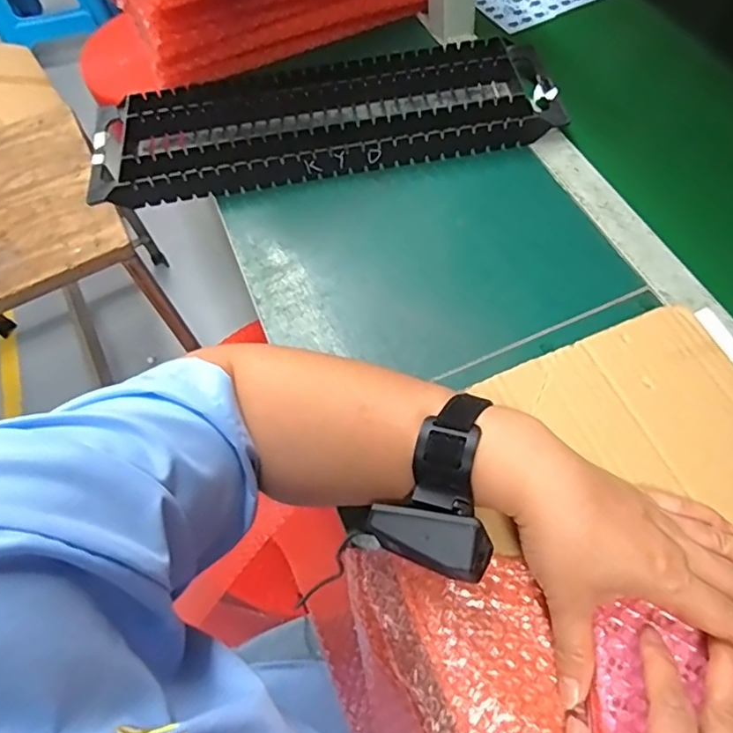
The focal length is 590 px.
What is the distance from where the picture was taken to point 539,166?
0.548m

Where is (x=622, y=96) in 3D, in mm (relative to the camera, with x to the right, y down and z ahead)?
(379, -399, 825)

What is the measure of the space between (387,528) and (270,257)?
0.275 meters

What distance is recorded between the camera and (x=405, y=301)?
1.613 feet

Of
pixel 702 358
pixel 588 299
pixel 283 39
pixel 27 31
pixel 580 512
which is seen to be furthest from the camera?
pixel 27 31

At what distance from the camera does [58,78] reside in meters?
2.065

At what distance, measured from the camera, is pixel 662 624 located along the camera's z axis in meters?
0.333

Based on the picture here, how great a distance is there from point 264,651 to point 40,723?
411 millimetres

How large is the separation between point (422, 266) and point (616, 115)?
0.547m

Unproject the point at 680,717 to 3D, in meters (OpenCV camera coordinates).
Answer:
(0.150, 0.166, 0.281)

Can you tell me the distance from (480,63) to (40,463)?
554 mm

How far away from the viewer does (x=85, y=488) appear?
0.259 m

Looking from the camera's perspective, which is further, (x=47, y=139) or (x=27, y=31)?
(x=27, y=31)

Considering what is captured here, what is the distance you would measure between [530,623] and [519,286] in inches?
10.37

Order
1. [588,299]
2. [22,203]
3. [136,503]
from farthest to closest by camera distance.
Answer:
[22,203]
[588,299]
[136,503]

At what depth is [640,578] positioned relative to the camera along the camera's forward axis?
12.23 inches

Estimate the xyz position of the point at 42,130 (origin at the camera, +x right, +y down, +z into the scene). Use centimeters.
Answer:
(-59.0, -43.4, 109.7)

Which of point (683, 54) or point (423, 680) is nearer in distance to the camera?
point (423, 680)

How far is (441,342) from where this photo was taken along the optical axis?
47.0 cm

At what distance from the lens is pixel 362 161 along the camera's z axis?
22.01 inches

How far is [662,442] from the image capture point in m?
0.398

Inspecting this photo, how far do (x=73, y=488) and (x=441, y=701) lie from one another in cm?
23.0

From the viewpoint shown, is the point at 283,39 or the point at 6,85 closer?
the point at 283,39
